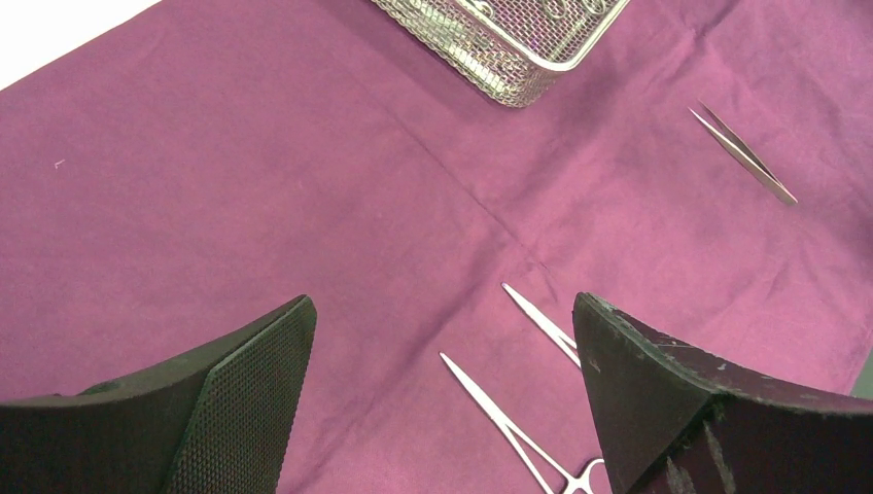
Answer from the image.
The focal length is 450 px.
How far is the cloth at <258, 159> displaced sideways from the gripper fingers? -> Left 126 mm
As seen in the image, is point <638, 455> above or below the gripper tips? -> Below
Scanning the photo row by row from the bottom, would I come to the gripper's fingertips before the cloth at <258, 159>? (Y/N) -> Y
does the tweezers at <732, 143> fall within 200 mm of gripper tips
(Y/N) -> N
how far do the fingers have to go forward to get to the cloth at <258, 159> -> 158 mm
